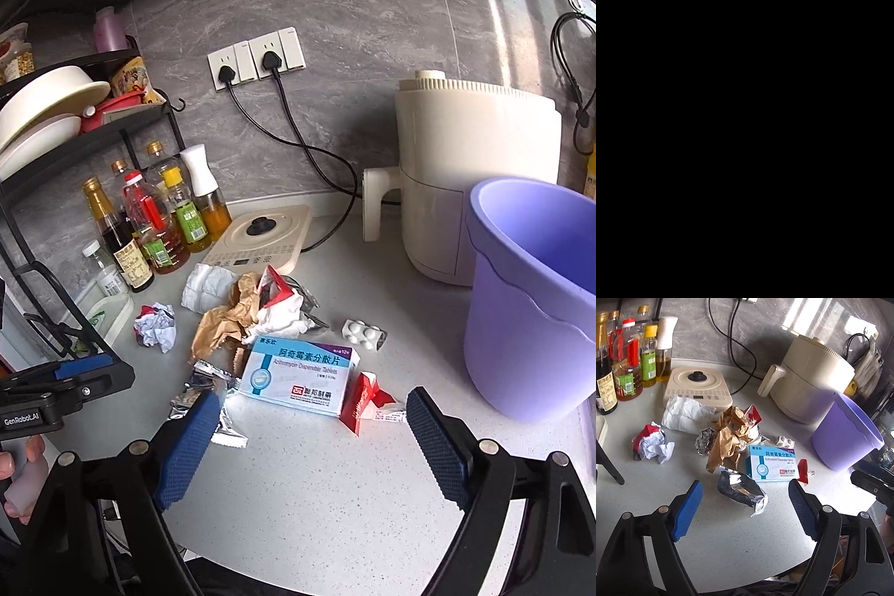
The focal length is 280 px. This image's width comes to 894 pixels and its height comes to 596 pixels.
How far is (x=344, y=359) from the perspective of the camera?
0.250m

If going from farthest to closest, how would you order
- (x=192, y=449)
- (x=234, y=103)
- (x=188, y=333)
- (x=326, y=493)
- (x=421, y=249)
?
1. (x=234, y=103)
2. (x=188, y=333)
3. (x=421, y=249)
4. (x=326, y=493)
5. (x=192, y=449)

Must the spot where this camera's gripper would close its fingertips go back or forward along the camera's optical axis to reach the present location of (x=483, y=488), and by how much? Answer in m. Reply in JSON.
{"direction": "back", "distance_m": 0.080}

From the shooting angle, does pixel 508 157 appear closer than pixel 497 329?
No

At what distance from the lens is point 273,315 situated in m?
0.307

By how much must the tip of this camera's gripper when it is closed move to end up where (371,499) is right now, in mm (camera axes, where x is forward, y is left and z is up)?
(48, -49, -114)

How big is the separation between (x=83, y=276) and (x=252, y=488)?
1.728ft

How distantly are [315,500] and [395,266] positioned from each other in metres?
0.312

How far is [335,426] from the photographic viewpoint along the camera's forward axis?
23.3 centimetres

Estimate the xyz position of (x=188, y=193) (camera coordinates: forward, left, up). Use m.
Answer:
(0.490, 0.213, 0.204)

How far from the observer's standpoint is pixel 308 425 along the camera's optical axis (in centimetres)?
24.0

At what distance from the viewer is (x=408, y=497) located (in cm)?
16.7

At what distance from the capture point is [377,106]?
0.381 m

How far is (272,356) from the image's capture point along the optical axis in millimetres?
273

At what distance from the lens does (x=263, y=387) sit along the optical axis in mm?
255

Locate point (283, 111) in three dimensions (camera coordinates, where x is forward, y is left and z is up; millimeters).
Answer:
(427, 30, 336)

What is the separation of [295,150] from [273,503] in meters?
0.533

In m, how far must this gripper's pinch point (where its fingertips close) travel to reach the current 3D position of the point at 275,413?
0.149

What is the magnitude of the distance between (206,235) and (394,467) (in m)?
0.520

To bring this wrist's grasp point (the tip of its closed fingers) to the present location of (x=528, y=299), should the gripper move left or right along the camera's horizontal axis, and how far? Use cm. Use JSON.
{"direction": "right", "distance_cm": 11.2}

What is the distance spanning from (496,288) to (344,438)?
172 mm

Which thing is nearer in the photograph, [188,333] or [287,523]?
[287,523]

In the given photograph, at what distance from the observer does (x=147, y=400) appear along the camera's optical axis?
0.296m

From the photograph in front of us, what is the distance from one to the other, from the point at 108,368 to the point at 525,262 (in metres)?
0.245

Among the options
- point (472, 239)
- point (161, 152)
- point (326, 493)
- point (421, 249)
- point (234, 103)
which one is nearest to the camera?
point (472, 239)

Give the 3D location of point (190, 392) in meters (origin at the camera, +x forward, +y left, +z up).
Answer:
(0.239, 0.102, -0.086)

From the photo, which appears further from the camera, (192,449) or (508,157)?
(508,157)
